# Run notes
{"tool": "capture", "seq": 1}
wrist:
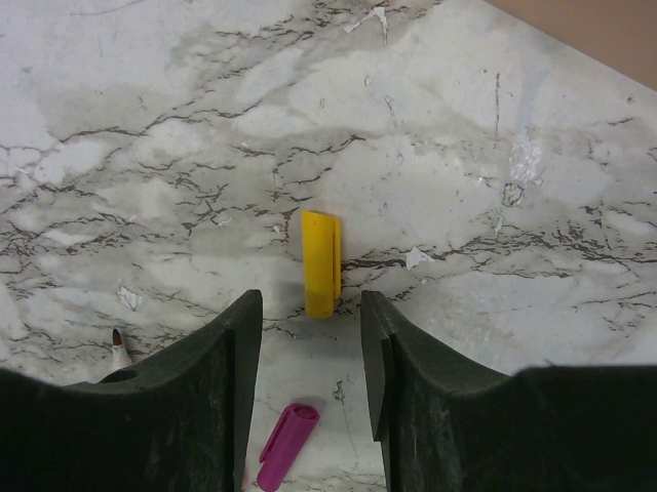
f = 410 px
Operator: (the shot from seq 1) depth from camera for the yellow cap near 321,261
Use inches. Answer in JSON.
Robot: {"answer_in": 6.1}
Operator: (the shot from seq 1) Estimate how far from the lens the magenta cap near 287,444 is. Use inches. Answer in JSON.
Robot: {"answer_in": 6.6}
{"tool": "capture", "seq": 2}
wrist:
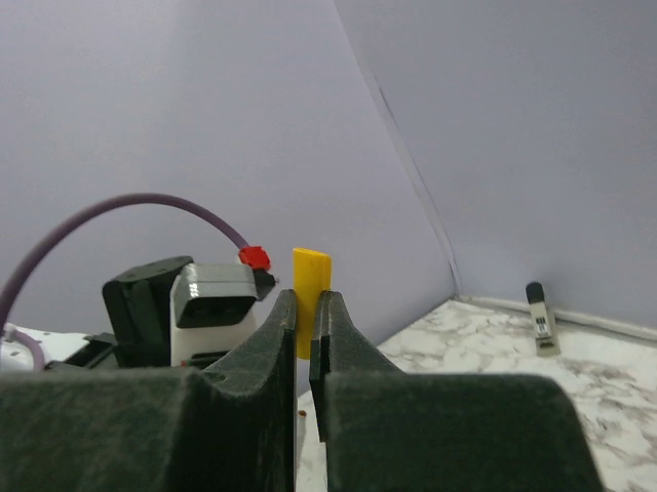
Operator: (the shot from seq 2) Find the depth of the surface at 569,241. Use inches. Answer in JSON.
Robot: {"answer_in": 25.0}
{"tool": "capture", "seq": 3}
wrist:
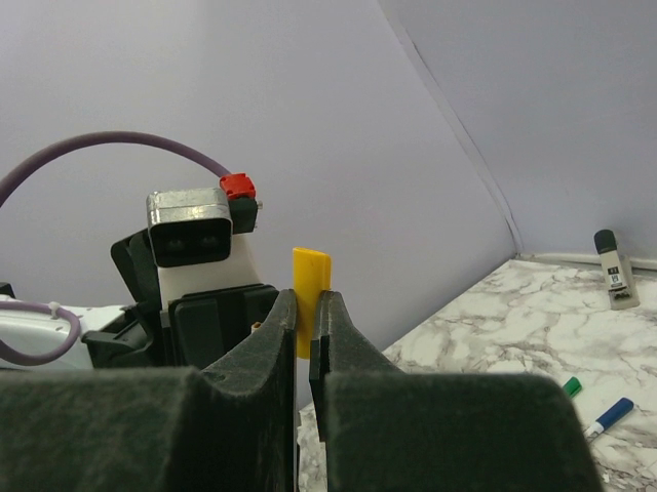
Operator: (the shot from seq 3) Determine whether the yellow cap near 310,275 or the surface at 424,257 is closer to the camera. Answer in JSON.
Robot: {"answer": "yellow cap near 310,275"}
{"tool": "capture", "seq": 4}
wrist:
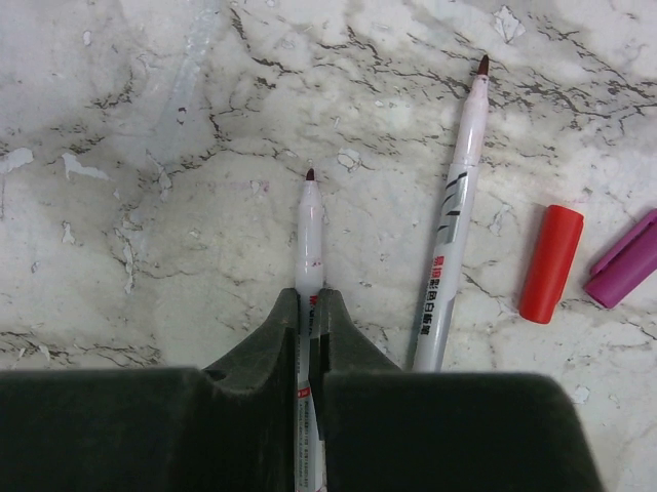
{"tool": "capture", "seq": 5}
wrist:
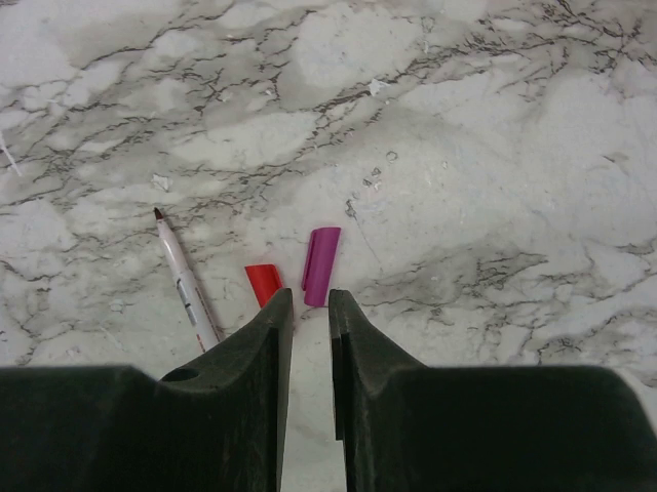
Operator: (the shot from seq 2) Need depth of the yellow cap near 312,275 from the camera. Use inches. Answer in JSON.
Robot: {"answer_in": 5.6}
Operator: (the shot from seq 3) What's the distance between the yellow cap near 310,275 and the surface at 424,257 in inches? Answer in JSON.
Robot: {"answer_in": 28.9}
